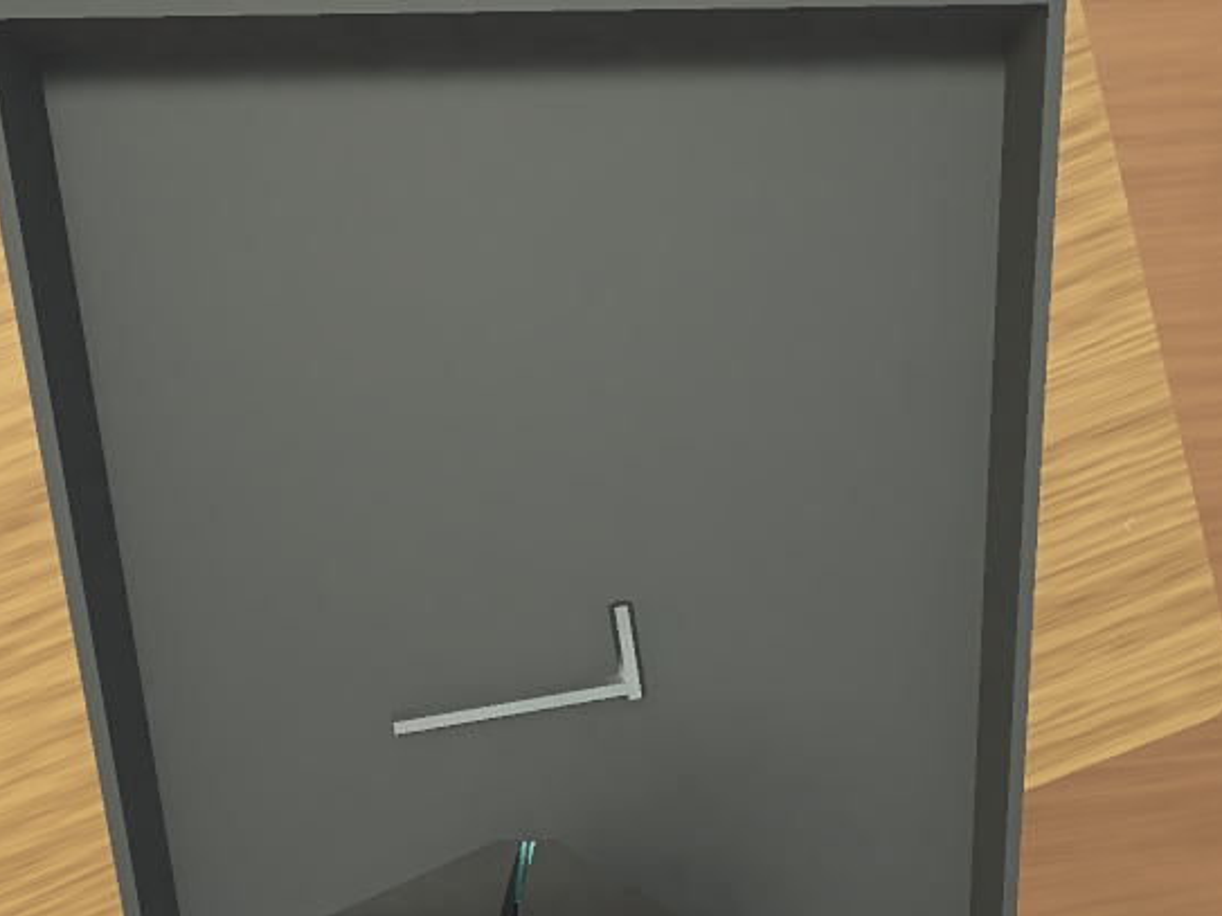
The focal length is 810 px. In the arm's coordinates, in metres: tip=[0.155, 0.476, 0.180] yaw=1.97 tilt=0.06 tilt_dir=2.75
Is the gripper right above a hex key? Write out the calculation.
Hex key: at (543, 696)
Spot straight below the gripper: (540, 698)
Error right in the picture ≈ 0.000 m
Error up in the picture ≈ 0.000 m
Picture right, in the arm's axes = (cos(yaw), sin(yaw)) = (cos(1.97), sin(1.97)) = (-0.389, 0.921)
Picture up, in the arm's axes = (-sin(yaw), cos(yaw)) = (-0.921, -0.389)
Move = error right * picture right + error up * picture up = 0.000 * (-0.389, 0.921) + 0.000 * (-0.921, -0.389) = (0.000, 0.000) m
New position = tip + move = (0.155, 0.476) + (0.000, 0.000) = (0.155, 0.476) m
Distance to move = sqrt(0.000^2 + 0.000^2) = 0.000 m
Lined up (within 0.02 m)? 0.000 < 0.02, so yes
